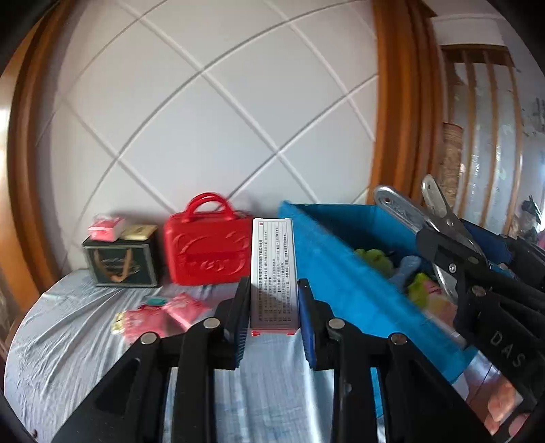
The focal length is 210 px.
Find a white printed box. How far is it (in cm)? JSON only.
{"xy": [273, 302], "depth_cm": 10.3}
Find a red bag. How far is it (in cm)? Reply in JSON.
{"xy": [207, 246], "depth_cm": 60.1}
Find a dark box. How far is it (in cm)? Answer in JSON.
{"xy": [106, 259], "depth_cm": 51.9}
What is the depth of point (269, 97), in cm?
64.6
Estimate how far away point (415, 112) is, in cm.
67.7
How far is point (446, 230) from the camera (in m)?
0.09
